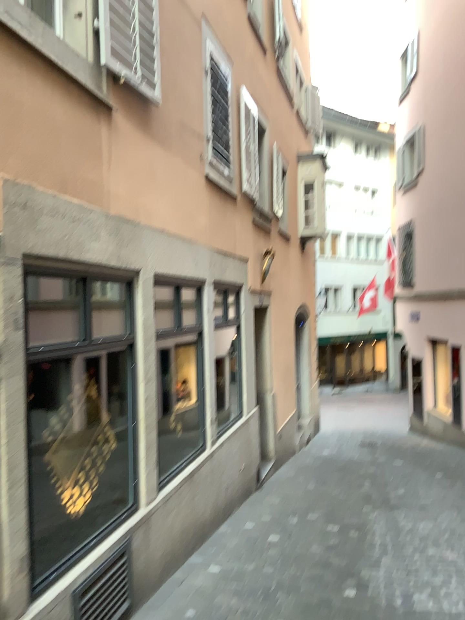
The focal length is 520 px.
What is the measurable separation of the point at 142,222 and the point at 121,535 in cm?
211

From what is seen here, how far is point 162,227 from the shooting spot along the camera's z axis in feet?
13.4

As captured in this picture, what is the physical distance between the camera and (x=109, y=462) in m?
3.38

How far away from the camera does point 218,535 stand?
4781mm

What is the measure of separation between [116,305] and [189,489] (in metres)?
1.83

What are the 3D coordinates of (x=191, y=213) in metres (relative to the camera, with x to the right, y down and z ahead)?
(-0.38, -0.85, 4.64)

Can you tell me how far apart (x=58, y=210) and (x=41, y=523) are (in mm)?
1607

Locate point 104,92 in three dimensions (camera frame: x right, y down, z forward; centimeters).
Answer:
(-80, -133, 320)

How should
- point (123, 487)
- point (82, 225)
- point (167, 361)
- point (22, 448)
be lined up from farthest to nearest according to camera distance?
point (167, 361) → point (123, 487) → point (82, 225) → point (22, 448)

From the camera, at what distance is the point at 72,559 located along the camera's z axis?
2.80m

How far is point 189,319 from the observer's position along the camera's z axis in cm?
467

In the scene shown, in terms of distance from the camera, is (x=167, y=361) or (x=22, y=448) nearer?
(x=22, y=448)

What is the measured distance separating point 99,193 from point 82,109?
19.1 inches

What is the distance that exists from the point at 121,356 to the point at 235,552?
210cm

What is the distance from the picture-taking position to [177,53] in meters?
4.43

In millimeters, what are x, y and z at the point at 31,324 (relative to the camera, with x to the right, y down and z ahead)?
(-1060, 86, 2717)

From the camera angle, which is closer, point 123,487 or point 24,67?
point 24,67

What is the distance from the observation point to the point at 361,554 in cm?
440

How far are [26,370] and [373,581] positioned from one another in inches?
122

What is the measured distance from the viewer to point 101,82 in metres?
3.17

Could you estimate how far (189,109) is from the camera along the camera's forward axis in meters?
4.71

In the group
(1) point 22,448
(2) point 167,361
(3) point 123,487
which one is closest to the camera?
(1) point 22,448
